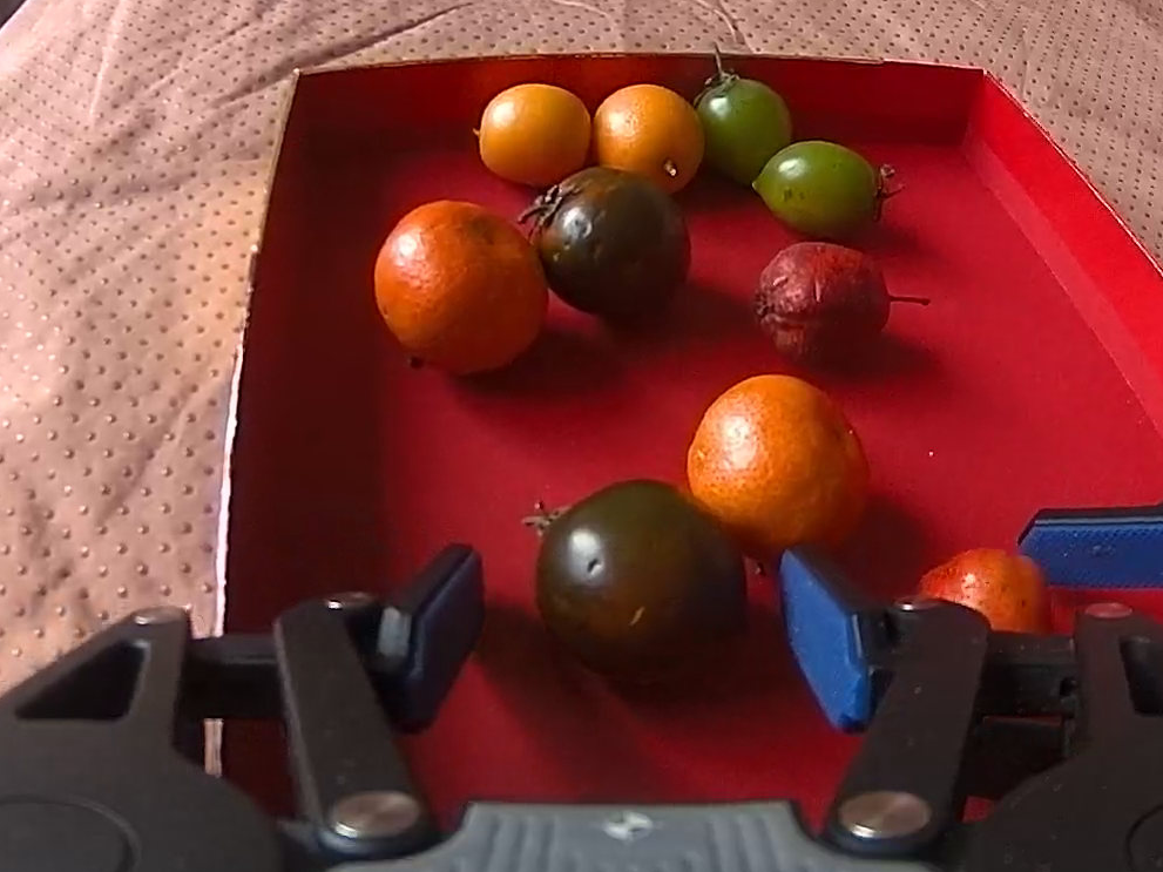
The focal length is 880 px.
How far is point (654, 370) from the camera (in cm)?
21.7
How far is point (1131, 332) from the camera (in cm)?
23.2
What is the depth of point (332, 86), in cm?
24.5
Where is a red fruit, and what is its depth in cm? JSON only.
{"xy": [824, 304], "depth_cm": 20.5}
